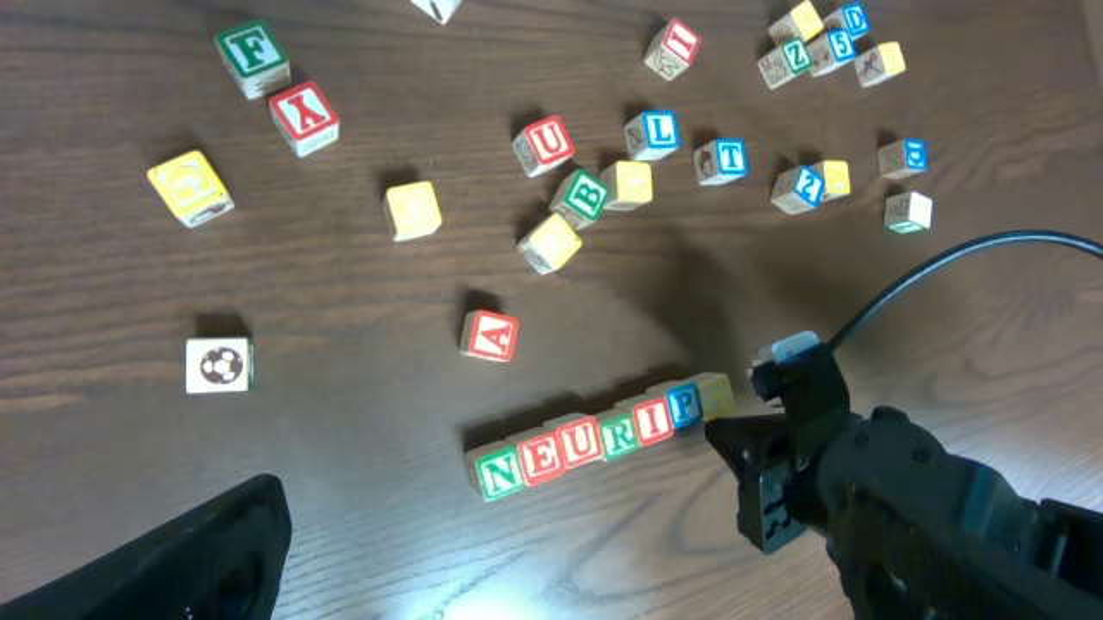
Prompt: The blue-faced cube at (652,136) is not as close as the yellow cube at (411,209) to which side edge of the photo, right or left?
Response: Left.

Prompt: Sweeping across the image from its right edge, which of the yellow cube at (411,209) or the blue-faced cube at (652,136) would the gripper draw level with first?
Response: The blue-faced cube.

